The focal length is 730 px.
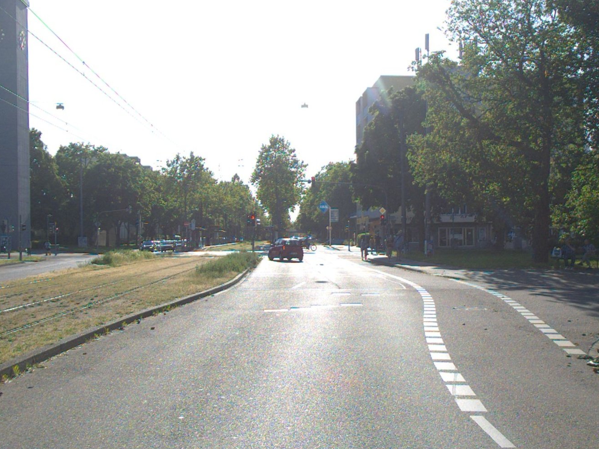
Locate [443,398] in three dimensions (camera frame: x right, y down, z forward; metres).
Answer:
(1.45, 1.66, 7.28)

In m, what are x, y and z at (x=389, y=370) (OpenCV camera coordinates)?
(1.09, 1.69, 8.82)

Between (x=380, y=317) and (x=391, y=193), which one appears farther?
(x=391, y=193)

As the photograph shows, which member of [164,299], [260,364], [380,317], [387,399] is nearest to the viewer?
[387,399]

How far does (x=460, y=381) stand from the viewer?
26.5ft

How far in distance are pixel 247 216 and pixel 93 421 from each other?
2046 inches

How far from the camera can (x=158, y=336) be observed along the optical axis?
11.7 m

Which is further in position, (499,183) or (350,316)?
(499,183)

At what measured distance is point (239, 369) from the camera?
8.73 metres

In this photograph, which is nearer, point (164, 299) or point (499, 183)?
point (164, 299)

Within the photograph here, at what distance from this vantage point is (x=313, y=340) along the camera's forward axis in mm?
10949

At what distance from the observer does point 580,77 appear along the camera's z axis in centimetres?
3212

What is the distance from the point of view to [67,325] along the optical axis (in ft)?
40.7

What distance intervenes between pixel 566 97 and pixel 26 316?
98.5ft

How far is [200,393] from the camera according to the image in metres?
7.36

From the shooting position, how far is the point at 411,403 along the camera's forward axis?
6973 millimetres

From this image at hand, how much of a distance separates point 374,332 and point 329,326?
44.1 inches

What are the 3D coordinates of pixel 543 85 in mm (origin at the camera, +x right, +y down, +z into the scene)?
(11470, -6238, 34066)

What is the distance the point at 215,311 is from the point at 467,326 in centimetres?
568

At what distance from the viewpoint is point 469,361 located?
9.34m

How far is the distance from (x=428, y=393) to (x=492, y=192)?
30567 mm

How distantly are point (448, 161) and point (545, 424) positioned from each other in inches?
1251

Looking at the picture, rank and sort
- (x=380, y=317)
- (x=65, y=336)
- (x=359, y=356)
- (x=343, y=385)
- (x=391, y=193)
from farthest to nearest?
1. (x=391, y=193)
2. (x=380, y=317)
3. (x=65, y=336)
4. (x=359, y=356)
5. (x=343, y=385)
